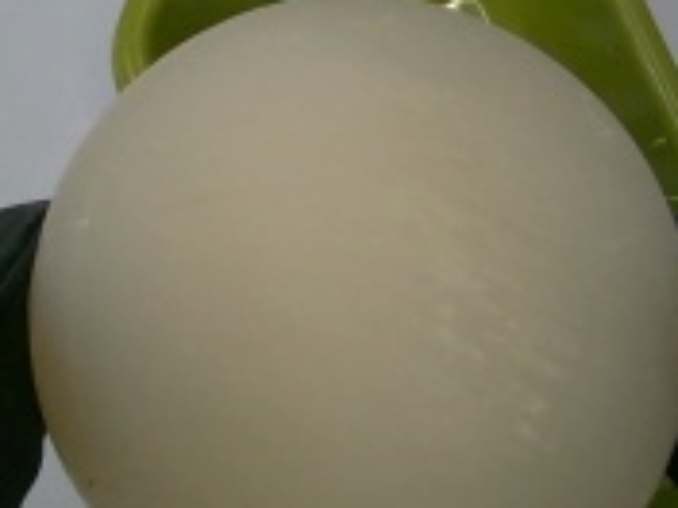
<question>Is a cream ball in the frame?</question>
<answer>Yes</answer>
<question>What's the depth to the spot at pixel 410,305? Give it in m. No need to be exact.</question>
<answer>0.07 m</answer>
